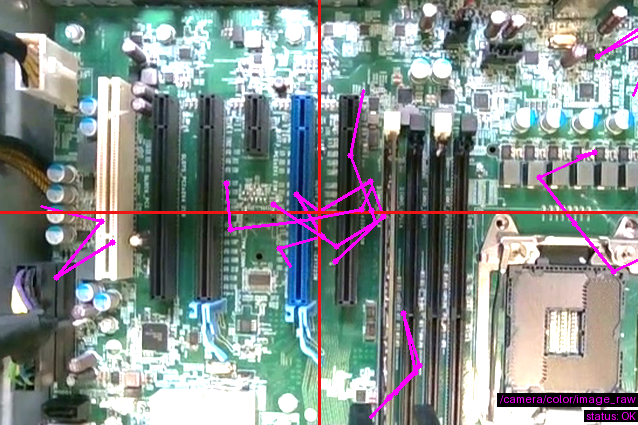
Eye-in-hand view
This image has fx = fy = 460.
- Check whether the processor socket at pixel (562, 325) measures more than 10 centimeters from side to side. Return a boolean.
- False
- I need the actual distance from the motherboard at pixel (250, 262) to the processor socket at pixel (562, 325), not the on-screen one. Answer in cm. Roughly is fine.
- 14 centimeters
